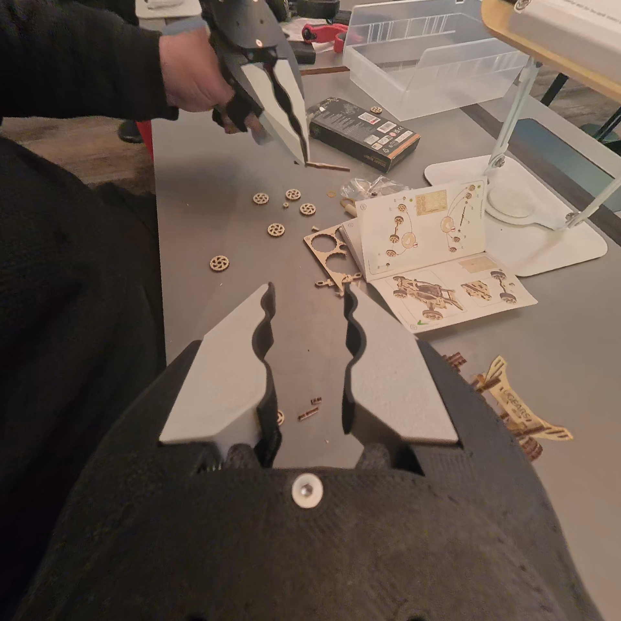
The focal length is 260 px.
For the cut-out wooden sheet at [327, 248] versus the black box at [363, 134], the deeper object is the black box.
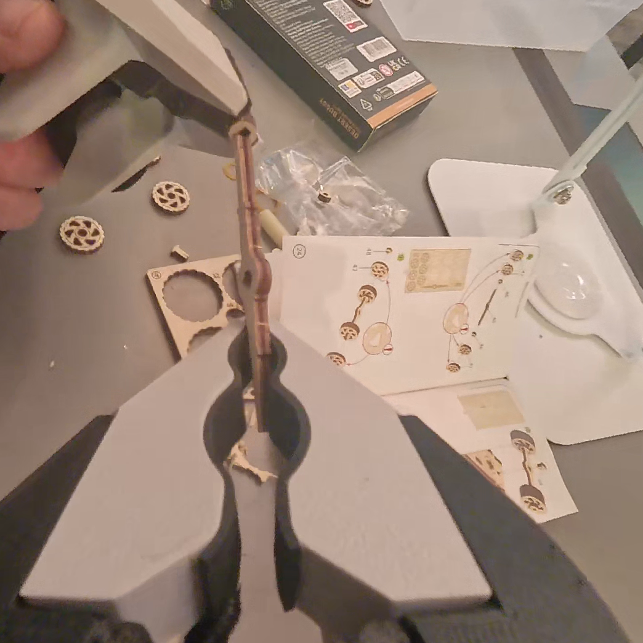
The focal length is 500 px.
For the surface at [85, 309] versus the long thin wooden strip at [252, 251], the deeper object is the surface at [85, 309].
